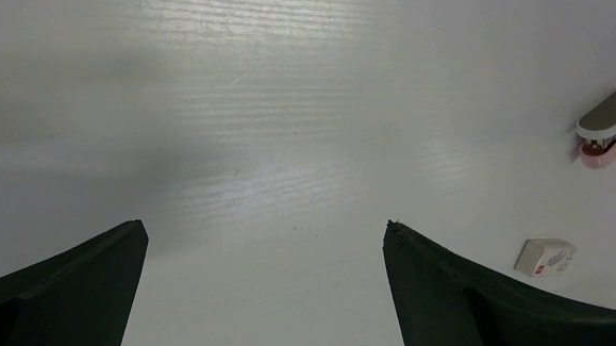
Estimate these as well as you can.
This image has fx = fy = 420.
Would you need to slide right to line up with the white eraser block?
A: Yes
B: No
A

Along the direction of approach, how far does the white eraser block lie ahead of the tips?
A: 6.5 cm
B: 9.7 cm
B

